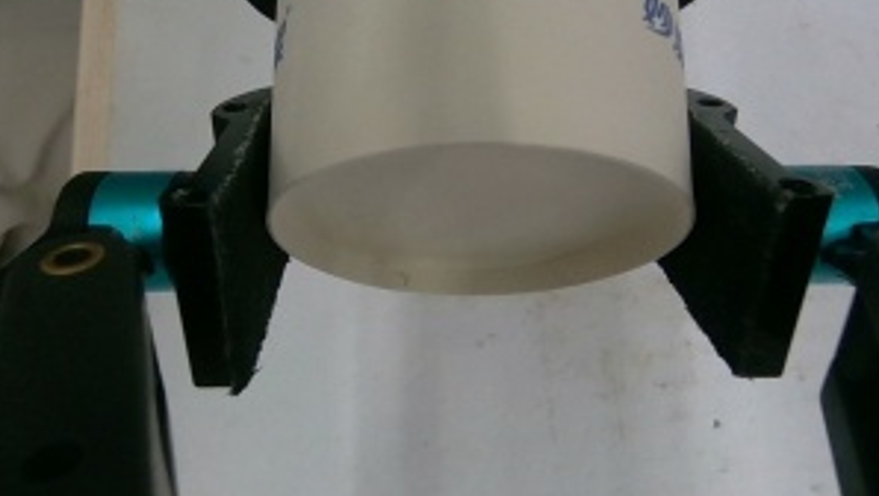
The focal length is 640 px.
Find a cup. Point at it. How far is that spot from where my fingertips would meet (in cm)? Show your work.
Where the fingertips would meet: at (465, 216), depth ≈ 11.2 cm
Cup: at (482, 131), depth ≈ 6.4 cm
Ahead = object depth - fingertip depth = 6.4 - 11.2 = -4.8 cm
Right of the fingertips ≈ -0.2 cm
Down from the fingertips ≈ -1.2 cm
Straight-line distance = sqrt(ahead^2 + right^2 + down^2) = sqrt((-4.8)^2 + (-0.2)^2 + (-1.2)^2) = 5.0 cm
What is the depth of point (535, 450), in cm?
20.5
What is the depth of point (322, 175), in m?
0.07
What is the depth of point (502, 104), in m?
0.06
